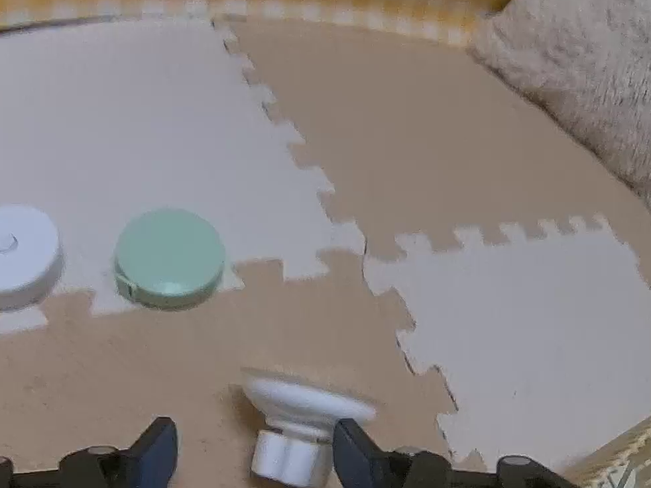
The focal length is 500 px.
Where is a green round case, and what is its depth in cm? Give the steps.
Pixel: (170, 259)
Edges: (113, 259), (226, 259)
Apparent size = 226 − 113 = 113 px
Actual size ≈ 5.2 cm
Distance = focal length × actual size / apparent size = 500 × 5.2 / 113 = 23.0 cm
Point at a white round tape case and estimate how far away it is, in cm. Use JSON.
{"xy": [2, 265], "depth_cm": 19.8}
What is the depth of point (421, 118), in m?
0.367
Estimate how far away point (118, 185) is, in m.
0.257
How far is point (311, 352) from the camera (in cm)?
22.5
